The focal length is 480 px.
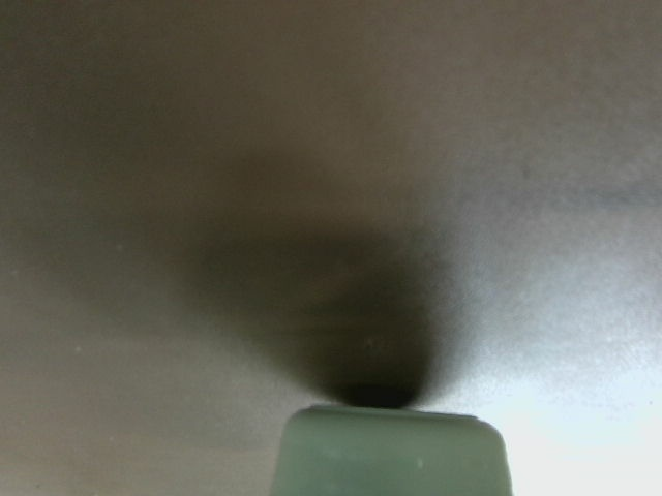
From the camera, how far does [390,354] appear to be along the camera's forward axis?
124 millimetres

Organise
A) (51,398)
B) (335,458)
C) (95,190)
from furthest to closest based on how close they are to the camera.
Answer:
(51,398), (335,458), (95,190)

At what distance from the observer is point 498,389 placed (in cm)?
13.6

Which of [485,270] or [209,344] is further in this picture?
[209,344]

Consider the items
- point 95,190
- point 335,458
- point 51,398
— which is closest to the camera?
point 95,190

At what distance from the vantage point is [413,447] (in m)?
0.107

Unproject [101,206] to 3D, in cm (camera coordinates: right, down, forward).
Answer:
(-4.2, -0.7, 8.8)

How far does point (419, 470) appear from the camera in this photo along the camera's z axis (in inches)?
4.09

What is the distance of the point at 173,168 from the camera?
80mm

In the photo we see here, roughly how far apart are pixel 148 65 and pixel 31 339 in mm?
95

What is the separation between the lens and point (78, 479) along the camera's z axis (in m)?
0.232

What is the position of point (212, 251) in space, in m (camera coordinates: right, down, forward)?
(-0.024, 0.001, 0.096)

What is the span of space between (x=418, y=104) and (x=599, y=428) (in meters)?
0.139

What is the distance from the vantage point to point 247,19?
61 mm

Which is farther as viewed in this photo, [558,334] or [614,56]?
[558,334]

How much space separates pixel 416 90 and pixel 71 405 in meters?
0.155

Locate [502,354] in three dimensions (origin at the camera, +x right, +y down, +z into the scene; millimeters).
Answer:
(43, 28, 122)

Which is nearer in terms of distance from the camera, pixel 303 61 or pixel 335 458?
pixel 303 61

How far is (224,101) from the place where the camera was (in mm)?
70

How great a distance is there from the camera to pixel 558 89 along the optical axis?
0.218 ft

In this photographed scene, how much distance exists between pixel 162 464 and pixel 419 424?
0.142 m

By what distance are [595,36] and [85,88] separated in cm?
7.0

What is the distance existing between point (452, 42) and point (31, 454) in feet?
0.762
